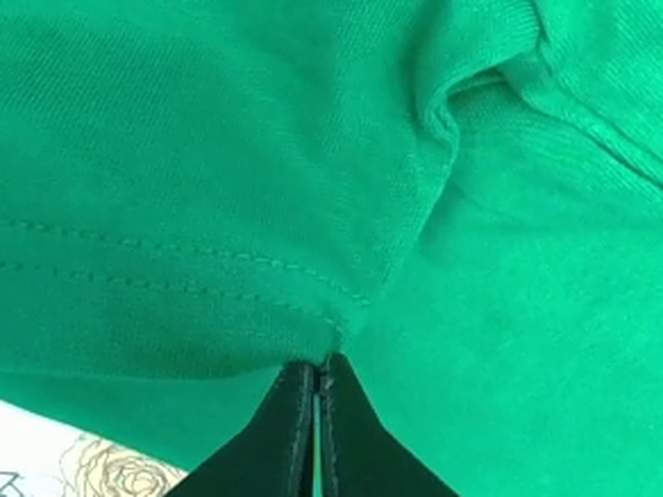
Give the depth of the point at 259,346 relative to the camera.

15.2 centimetres.

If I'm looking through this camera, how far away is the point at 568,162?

14.8 centimetres.

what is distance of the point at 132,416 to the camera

18.6 centimetres.

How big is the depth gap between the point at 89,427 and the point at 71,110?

4.1 centimetres.

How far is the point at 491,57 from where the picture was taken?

13.4 centimetres.

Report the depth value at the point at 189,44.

14.5 centimetres.

